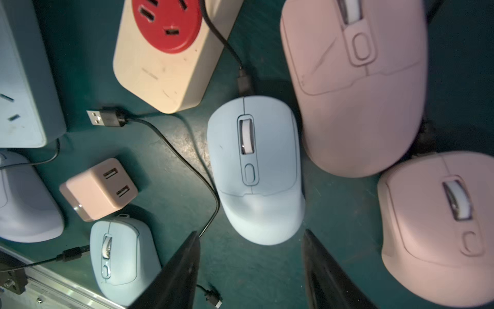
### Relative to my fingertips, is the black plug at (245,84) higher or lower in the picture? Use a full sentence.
In the picture, the black plug at (245,84) appears higher than the fingertips.

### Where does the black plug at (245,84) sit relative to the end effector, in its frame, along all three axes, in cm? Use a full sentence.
To land the fingertips on the black plug at (245,84), translate the gripper 0.6 cm left, 7.1 cm up and 5.5 cm forward.

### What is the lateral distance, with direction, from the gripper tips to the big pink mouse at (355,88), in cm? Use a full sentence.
Measured sideways from the fingers, the position of the big pink mouse at (355,88) is 4.6 cm right.

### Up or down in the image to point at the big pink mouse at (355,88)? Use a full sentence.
Pointing the TCP at the big pink mouse at (355,88) means moving it in the image up.

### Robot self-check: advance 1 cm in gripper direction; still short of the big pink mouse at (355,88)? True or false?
true

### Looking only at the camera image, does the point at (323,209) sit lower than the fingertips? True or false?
False.

